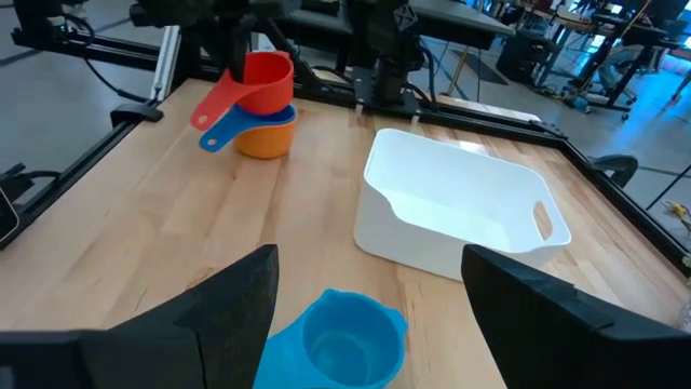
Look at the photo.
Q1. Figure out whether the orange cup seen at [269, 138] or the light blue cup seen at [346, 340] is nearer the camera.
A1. The nearer one is the light blue cup.

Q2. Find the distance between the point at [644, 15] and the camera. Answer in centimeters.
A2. Its depth is about 336.5 cm.

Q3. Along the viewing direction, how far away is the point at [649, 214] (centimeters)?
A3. It's 51.6 cm away.

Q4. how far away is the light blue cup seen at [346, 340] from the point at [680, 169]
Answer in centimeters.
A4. Roughly 391.9 cm.

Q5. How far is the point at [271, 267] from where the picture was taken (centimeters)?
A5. It's roughly 9.4 cm from the lens.

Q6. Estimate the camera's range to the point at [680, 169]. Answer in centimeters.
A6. It's about 293.5 cm away.

